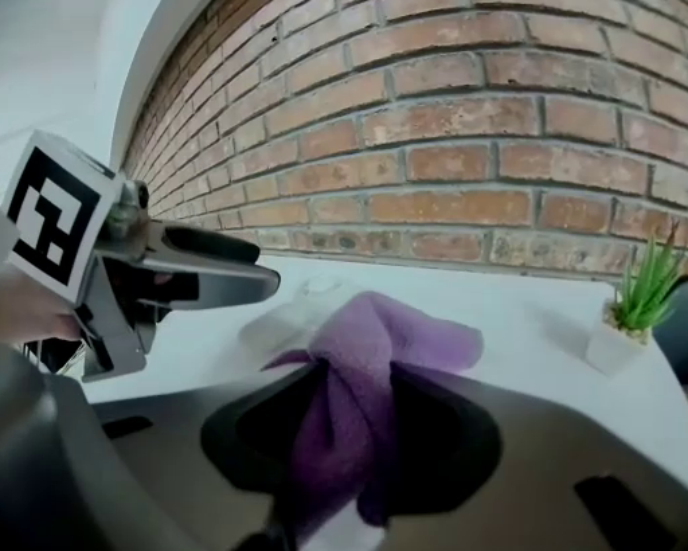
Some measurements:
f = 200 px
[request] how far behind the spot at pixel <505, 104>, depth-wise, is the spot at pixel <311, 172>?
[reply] The spot at pixel <311, 172> sits 17.7 centimetres further back.
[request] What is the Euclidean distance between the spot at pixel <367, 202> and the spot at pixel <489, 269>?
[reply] My estimate is 21.3 centimetres.
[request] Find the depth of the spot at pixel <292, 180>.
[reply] I'd estimate 35.2 centimetres.
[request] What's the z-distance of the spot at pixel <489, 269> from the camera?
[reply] The camera is 25.7 centimetres from the spot at pixel <489, 269>.
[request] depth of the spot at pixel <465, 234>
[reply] I'd say 25.4 centimetres.
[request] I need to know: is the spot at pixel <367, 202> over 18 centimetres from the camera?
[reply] Yes.
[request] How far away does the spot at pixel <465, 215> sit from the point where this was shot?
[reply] I'd say 24.2 centimetres.
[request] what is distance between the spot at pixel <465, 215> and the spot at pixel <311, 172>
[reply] About 25.9 centimetres.
